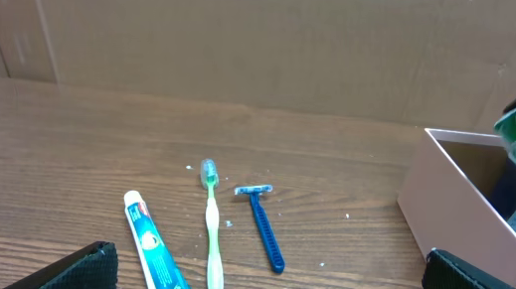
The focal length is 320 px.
Relative to the jaws, the side-to-side position of the blue razor is 20 mm left.
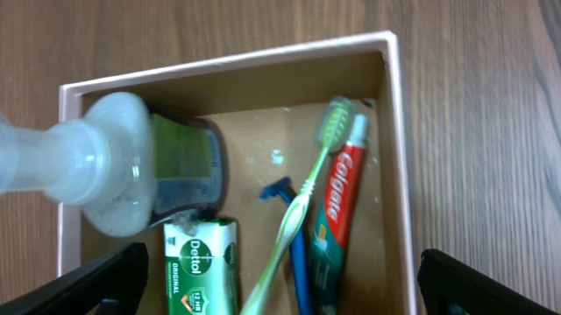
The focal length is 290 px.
Relative to the jaws, the side-to-side position of the container at pixel (x=261, y=91) is 12 mm left.
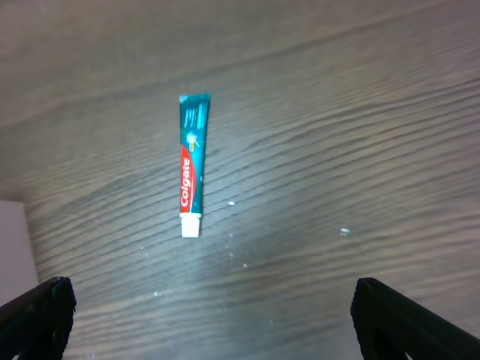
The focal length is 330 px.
Relative to the jaws, the side-to-side position of the Colgate toothpaste tube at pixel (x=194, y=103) is 16 mm left.
